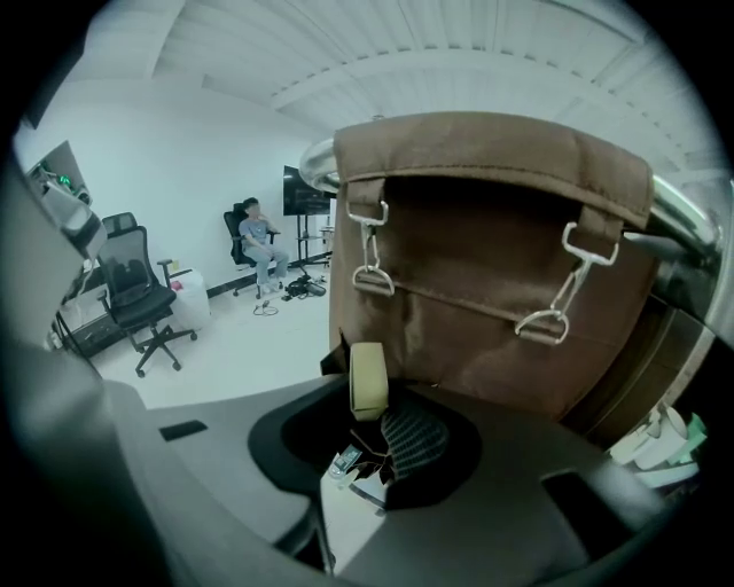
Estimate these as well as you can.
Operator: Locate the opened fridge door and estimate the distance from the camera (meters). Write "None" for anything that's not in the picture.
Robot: None
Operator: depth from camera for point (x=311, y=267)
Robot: 3.3 m.
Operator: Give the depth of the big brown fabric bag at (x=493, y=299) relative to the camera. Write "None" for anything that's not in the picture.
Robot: 0.1 m.
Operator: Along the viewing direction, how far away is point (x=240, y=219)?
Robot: 2.0 m.
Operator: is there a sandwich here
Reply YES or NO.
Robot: NO.
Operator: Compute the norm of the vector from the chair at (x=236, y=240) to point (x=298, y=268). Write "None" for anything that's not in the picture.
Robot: 1.4 m.
